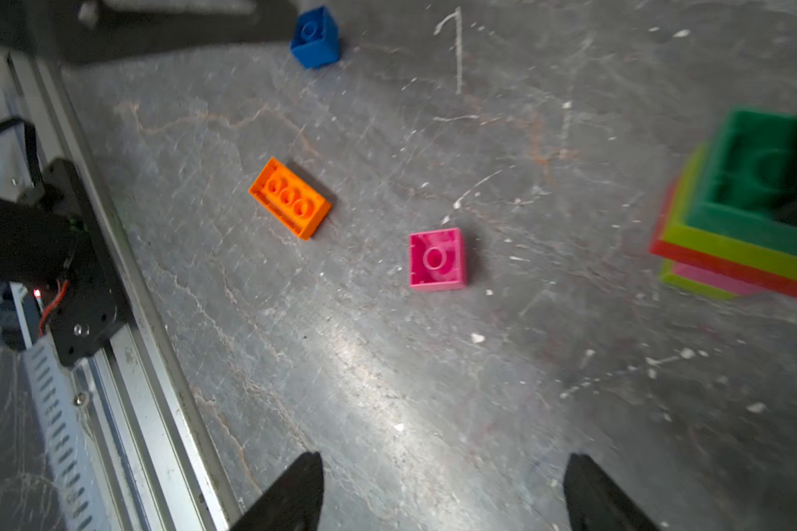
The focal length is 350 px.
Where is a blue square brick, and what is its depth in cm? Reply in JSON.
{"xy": [316, 39], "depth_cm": 26.8}
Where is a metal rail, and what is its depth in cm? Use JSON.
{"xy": [150, 369], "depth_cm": 27.3}
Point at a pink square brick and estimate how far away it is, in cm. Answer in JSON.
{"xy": [437, 259], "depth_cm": 21.2}
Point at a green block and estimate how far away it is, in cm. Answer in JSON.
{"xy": [762, 231], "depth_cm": 10.4}
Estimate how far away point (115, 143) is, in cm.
33.5
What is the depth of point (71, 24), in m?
0.113
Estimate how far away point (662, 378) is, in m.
0.184
